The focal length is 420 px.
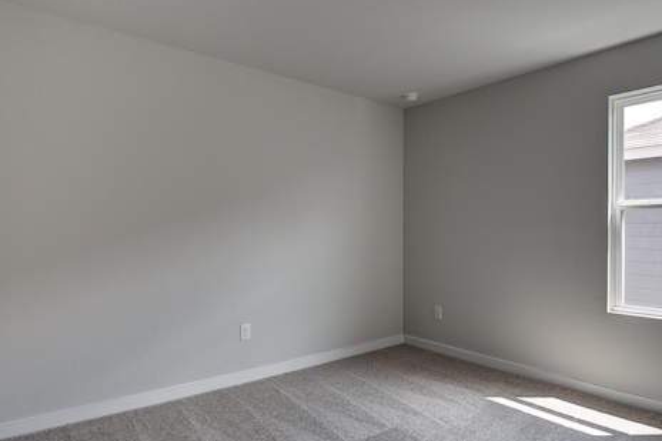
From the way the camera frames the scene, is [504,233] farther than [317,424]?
Yes

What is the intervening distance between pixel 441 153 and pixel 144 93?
2615 mm

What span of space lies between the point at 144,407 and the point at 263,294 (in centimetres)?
113

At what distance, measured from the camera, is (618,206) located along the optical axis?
9.47 ft

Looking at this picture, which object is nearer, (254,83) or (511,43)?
(511,43)

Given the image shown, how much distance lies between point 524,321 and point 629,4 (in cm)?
232

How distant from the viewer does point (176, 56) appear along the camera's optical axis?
10.1ft

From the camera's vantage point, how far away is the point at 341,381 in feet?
10.8

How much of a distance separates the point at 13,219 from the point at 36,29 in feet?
3.69

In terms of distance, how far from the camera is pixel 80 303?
270cm

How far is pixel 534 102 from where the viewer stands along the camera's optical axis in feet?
10.9

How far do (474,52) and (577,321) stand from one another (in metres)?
2.14

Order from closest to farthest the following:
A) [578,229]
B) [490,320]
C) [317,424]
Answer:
[317,424] < [578,229] < [490,320]

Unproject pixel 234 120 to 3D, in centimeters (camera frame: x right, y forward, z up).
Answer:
(-74, 334, 78)

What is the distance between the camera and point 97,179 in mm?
2776

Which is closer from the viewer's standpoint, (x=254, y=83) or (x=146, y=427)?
(x=146, y=427)

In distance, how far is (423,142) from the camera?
14.0 ft

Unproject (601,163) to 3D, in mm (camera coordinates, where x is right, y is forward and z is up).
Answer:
(1963, 2928, 411)

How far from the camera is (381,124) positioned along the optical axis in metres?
4.30

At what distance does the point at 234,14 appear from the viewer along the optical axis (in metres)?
2.57

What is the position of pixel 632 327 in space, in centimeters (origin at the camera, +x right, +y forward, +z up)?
(209, 275, -74)

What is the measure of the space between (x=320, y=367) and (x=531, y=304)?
1.86m

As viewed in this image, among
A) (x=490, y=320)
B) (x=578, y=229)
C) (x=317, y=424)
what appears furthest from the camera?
(x=490, y=320)
